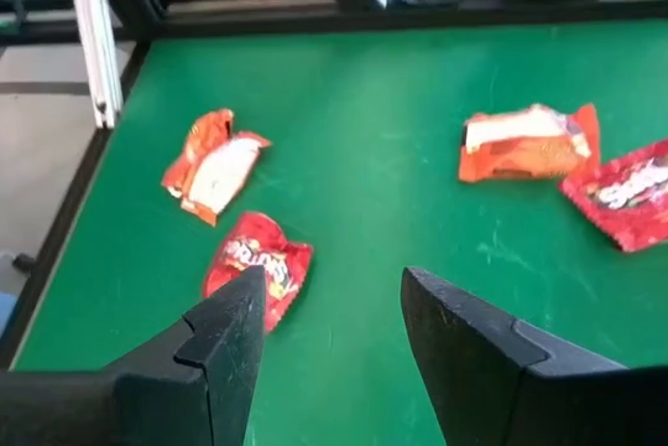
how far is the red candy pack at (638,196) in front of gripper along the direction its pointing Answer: 5.2 inches
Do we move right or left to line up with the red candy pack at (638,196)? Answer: right
